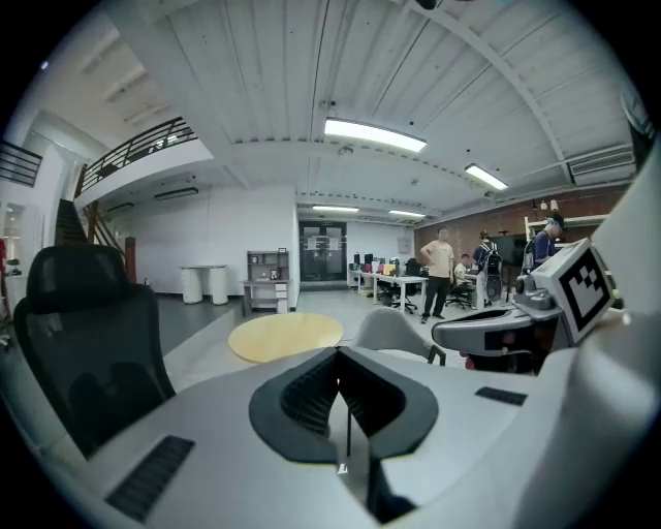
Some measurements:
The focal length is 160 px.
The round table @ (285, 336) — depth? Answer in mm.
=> 711 millimeters
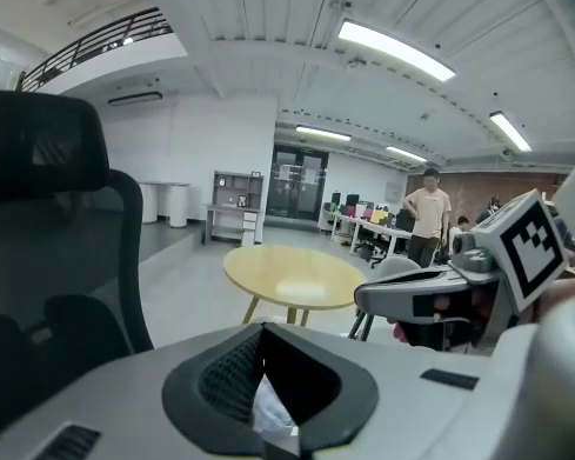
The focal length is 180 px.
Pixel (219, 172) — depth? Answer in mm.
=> 2829 millimeters
